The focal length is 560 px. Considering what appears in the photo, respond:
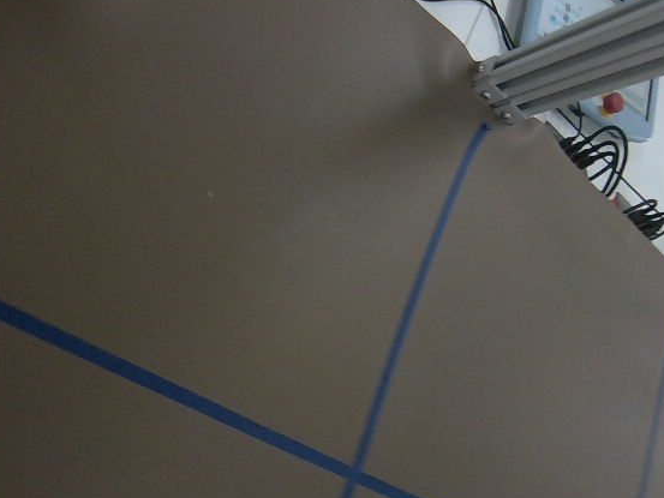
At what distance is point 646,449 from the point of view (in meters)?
0.675

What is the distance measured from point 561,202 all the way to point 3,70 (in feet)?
1.751

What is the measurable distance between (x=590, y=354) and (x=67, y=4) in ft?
1.975

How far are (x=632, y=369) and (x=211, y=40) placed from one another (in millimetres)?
598

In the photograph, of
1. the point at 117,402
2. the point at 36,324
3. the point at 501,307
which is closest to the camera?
the point at 36,324

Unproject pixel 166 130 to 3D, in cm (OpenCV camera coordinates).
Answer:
(-11.6, -8.3, 39.0)

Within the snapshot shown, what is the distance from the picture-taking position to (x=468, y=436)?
52.4cm

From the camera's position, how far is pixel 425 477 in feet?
1.624

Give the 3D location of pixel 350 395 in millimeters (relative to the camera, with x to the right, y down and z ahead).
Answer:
(15, 120, 459)

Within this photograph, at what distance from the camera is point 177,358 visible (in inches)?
15.23

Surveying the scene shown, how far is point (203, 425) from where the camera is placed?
0.395m

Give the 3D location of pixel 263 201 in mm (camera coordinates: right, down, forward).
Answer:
(-52, -37, 426)

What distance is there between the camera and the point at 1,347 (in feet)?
1.093

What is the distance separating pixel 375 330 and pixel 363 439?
90mm

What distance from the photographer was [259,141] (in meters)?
0.427

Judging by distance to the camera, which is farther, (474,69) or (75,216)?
(474,69)

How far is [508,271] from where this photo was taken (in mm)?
564

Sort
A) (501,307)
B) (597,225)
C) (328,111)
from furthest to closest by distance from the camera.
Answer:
(597,225) → (501,307) → (328,111)

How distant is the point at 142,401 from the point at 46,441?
0.197ft

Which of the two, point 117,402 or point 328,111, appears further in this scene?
point 328,111

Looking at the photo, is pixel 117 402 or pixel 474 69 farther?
pixel 474 69

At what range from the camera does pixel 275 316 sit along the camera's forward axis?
16.83 inches

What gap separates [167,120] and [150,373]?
0.175m
